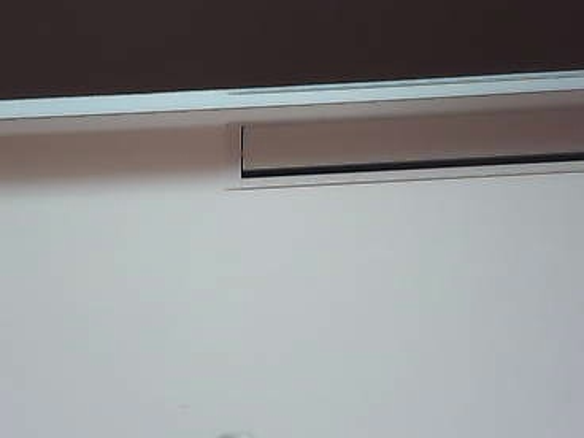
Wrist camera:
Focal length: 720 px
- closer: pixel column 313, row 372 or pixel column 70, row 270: pixel column 313, row 372
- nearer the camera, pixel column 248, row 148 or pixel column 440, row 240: pixel column 440, row 240
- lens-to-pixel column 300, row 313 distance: 377 millimetres
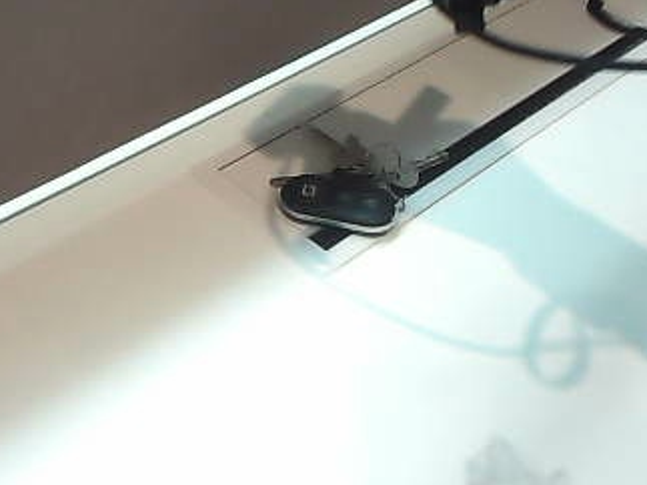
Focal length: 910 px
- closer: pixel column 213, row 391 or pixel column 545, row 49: pixel column 213, row 391
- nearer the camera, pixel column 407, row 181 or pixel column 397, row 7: pixel column 407, row 181
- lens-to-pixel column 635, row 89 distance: 670 millimetres
